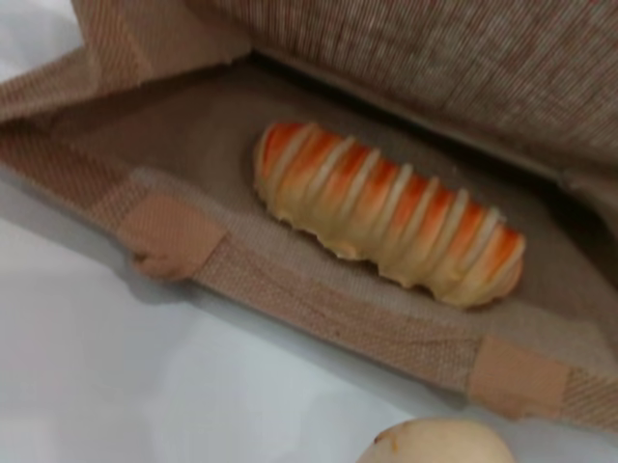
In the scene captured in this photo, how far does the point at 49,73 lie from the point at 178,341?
0.13 m

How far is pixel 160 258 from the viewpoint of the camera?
9.43 inches

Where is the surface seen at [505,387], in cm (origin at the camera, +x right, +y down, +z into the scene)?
(7.7, 6.2, 23.8)

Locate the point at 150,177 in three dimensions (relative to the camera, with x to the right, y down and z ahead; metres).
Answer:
(-0.077, -0.026, 0.272)

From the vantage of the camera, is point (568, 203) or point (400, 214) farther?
point (568, 203)

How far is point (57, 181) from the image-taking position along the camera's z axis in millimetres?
249

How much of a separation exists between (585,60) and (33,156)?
0.831 ft

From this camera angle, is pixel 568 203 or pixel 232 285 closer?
pixel 232 285

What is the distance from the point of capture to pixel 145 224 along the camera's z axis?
249mm

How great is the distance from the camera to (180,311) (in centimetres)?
24.8

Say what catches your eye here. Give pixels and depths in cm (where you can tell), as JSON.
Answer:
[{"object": "bread", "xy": [385, 211], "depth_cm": 27.0}, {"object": "pastry", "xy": [438, 442]}]

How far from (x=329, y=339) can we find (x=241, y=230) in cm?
6.8

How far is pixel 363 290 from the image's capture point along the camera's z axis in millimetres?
272

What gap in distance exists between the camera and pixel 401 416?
0.25m

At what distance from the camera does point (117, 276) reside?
248 millimetres

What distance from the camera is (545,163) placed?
0.35m

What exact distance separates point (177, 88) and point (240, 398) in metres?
0.18
